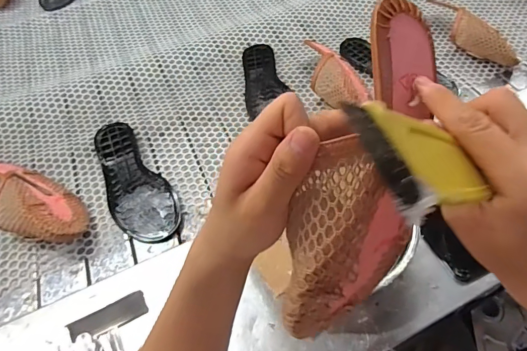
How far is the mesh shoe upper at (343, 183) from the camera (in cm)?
25.6
